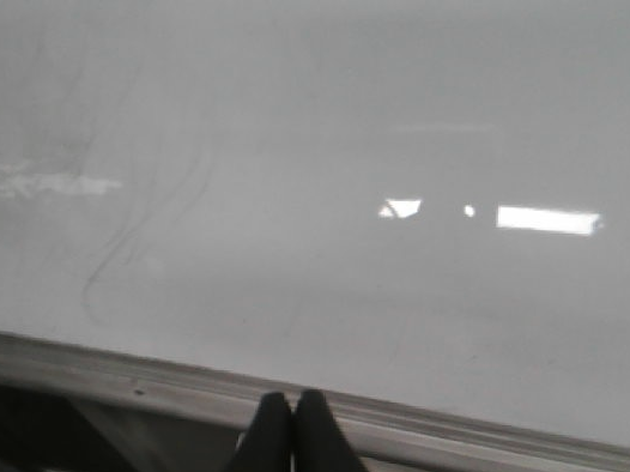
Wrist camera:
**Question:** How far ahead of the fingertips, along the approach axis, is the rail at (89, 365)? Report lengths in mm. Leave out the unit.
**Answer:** 98

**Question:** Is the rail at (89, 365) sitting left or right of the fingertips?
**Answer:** left

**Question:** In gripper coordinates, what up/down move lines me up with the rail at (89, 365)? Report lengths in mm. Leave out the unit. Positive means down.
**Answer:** 39

